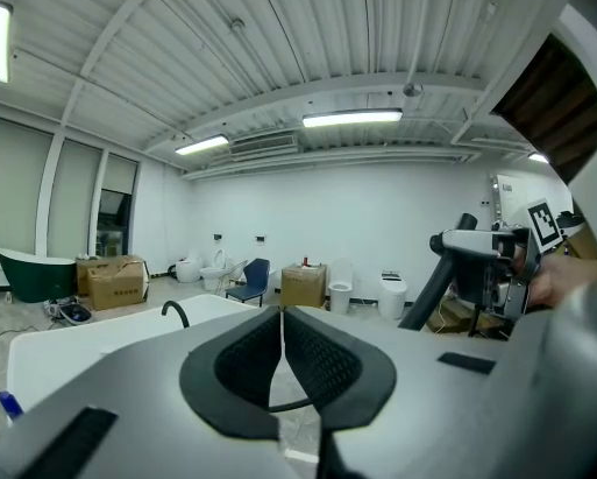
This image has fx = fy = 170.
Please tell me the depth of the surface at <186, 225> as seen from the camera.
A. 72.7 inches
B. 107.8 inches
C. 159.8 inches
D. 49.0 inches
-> C.
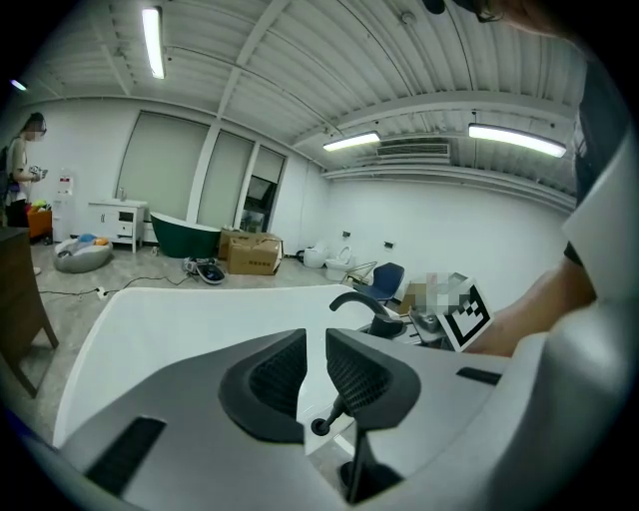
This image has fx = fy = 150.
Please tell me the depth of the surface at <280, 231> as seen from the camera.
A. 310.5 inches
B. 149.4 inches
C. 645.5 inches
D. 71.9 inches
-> B.
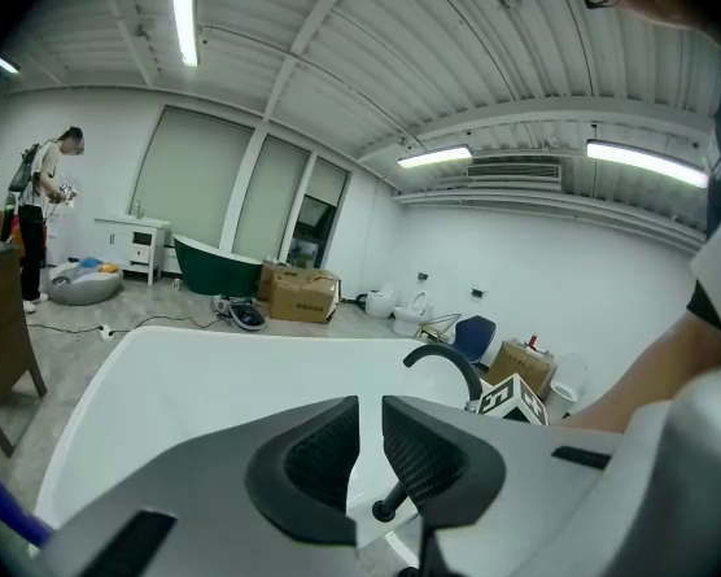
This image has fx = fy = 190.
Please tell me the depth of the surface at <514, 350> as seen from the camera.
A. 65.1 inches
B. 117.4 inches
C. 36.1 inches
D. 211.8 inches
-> A.
